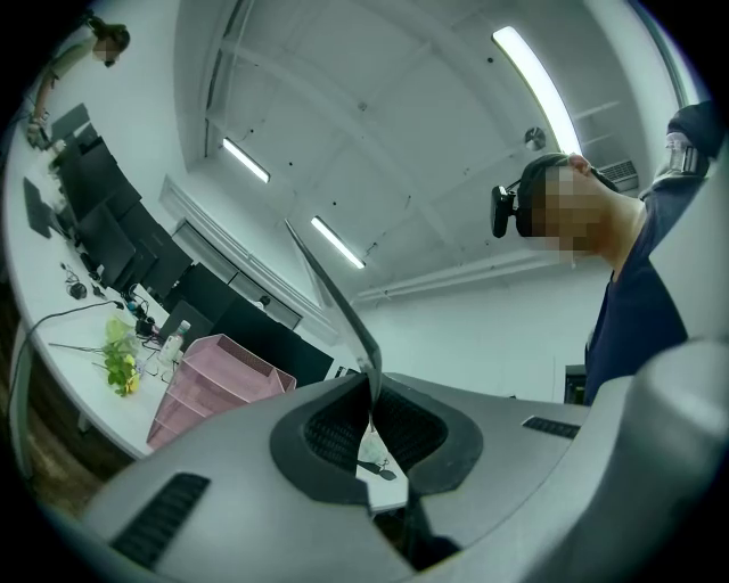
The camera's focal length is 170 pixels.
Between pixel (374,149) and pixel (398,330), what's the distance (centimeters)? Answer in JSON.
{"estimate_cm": 265.6}

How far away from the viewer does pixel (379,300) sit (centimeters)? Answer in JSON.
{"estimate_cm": 375.9}

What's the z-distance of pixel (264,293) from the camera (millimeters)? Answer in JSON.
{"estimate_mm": 3372}

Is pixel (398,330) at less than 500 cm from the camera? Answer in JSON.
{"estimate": true}

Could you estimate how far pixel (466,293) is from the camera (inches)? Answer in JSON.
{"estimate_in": 89.2}

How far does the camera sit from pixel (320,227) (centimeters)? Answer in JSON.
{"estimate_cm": 252.3}

